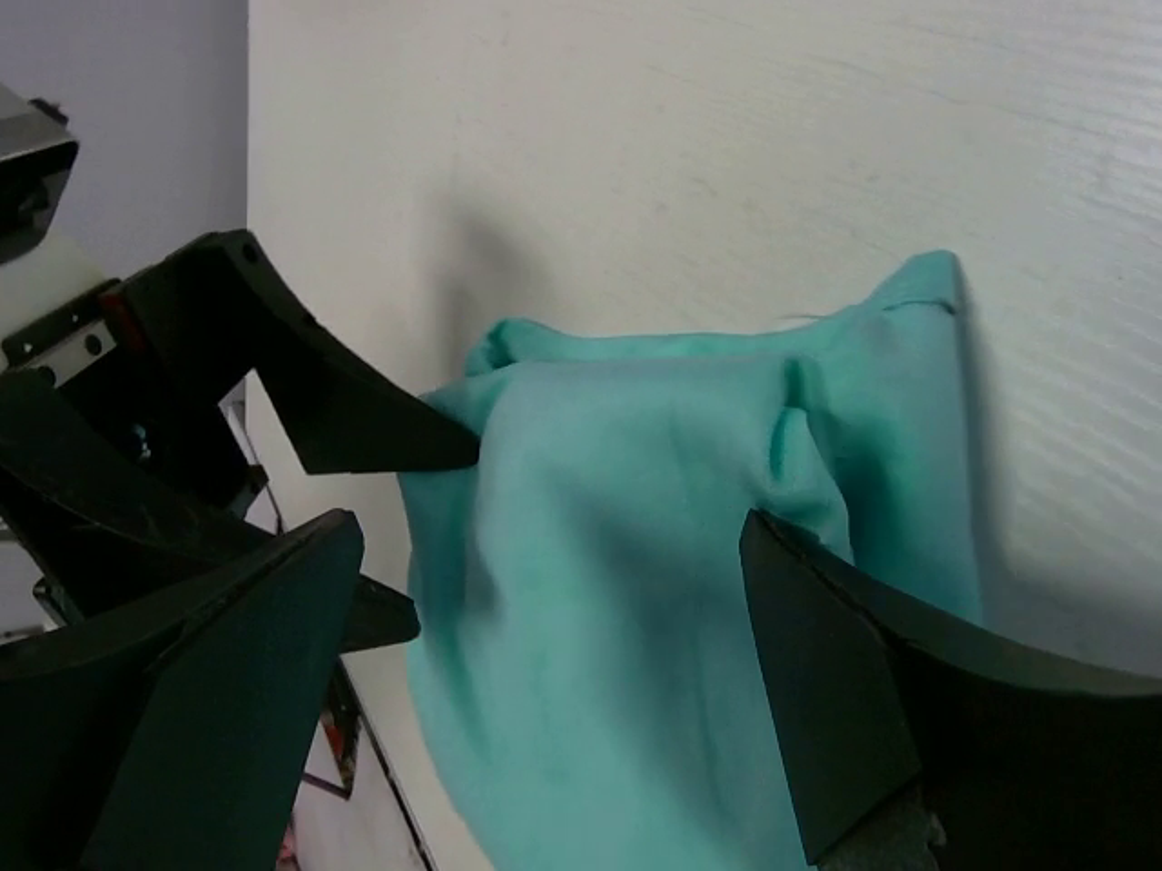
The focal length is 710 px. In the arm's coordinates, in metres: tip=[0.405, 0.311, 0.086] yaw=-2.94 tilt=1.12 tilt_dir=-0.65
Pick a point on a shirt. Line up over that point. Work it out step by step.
Shirt: at (672, 547)
Where the gripper would land: (695, 500)
Gap right in the picture ≈ -0.008 m
Gap up in the picture ≈ -0.014 m
Picture right, in the arm's axes = (cos(yaw), sin(yaw)) = (cos(-2.94), sin(-2.94)) = (-0.980, -0.200)
Picture up, in the arm's axes = (-sin(yaw), cos(yaw)) = (0.200, -0.980)
Move = gap right × picture right + gap up × picture up = -0.008 × (-0.980, -0.200) + (-0.014) × (0.200, -0.980) = (0.005, 0.015) m
Goal = tip + move = (0.405, 0.311) + (0.005, 0.015) = (0.410, 0.326) m
Length of the move = √(0.005² + 0.015²) = 0.016 m
Lined up before the move (within 0.02 m)? 0.016 < 0.02, so yes
